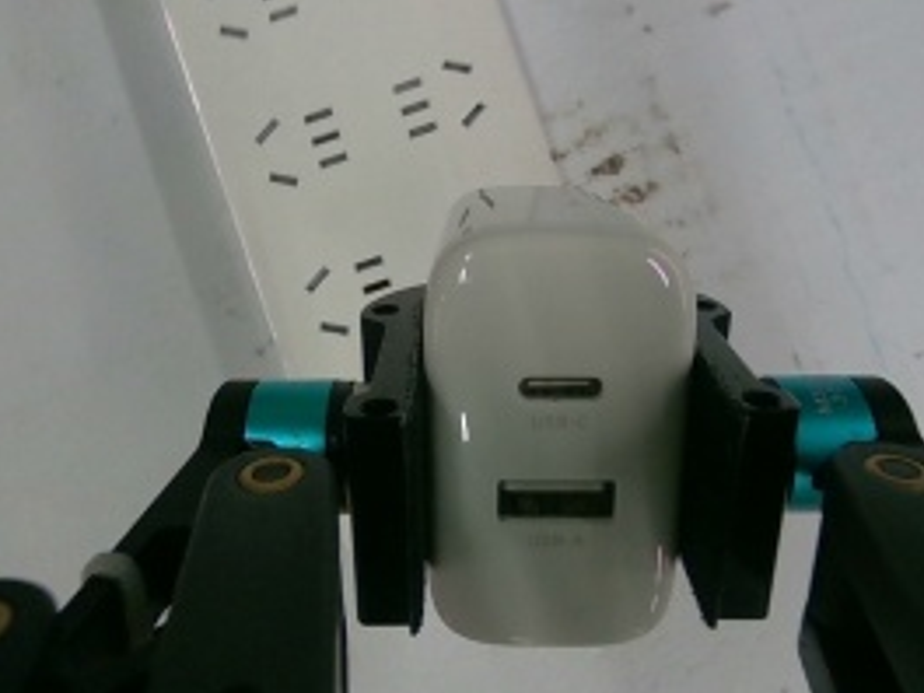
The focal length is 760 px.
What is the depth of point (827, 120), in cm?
23.5
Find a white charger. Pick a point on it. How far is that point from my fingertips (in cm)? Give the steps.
Where the fingertips would meet: at (517, 348), depth ~ 11.2 cm
White charger: at (558, 316), depth ~ 8.3 cm
Forward = object depth - fingertip depth = 8.3 - 11.2 = -2.9 cm
Right of the fingertips ~ 0.2 cm
Down from the fingertips ~ -0.5 cm
Straight-line distance = sqrt(forward**2 + right**2 + down**2) = sqrt((-2.9)**2 + 0.2**2 + (-0.5)**2) = 2.9 cm
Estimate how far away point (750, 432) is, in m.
0.076
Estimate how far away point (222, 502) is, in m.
0.066
